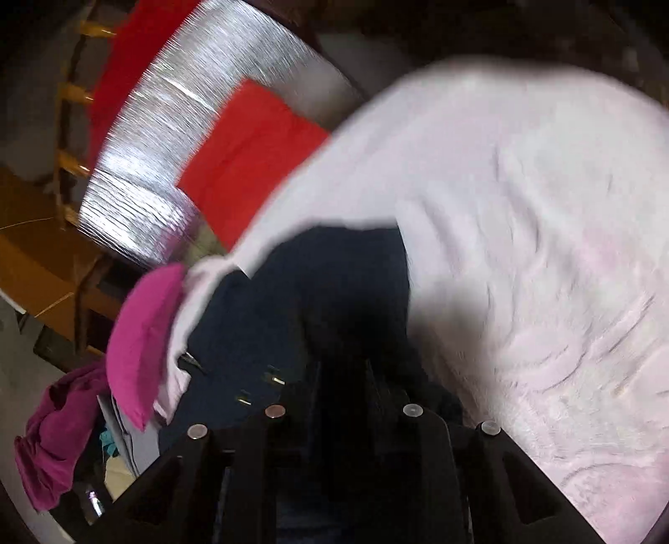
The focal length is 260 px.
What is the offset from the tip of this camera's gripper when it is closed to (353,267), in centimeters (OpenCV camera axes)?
(0.9, -5.4, 4.4)

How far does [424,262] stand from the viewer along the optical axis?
0.161 m

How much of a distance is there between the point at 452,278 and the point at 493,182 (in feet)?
0.260

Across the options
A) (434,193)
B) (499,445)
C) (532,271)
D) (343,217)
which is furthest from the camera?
(343,217)

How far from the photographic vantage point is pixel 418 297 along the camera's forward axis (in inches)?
6.03

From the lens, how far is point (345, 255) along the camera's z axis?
18.2 cm

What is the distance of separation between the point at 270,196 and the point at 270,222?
0.128 metres

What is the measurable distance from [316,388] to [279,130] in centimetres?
59.7

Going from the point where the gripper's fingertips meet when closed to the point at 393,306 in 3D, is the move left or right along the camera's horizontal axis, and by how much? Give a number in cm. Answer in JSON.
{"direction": "right", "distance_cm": 3.0}

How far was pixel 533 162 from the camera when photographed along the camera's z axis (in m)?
0.121

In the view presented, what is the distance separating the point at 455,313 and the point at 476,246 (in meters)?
0.044

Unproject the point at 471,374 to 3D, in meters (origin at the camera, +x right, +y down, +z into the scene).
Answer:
(0.066, 0.040, 0.110)

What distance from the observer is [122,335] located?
415 mm

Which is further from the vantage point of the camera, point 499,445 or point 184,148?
point 184,148

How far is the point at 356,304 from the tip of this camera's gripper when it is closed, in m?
0.042

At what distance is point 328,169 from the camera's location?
1.190 feet

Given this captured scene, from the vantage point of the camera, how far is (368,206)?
23.6 centimetres

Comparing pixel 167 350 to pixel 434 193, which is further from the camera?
pixel 167 350

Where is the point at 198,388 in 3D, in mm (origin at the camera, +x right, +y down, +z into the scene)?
(-181, 123, 281)

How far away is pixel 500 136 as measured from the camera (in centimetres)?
14.9

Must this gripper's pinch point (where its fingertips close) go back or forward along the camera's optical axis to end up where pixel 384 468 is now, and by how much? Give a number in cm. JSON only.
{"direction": "back", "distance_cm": 6.7}

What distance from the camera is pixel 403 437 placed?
0.224ft

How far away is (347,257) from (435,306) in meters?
0.071

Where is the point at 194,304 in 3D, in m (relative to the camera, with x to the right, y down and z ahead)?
(-0.300, 0.023, 0.475)

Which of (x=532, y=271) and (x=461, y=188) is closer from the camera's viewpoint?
(x=532, y=271)

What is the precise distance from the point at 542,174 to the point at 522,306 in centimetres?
9.4

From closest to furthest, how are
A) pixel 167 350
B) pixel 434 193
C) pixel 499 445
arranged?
pixel 499 445, pixel 434 193, pixel 167 350
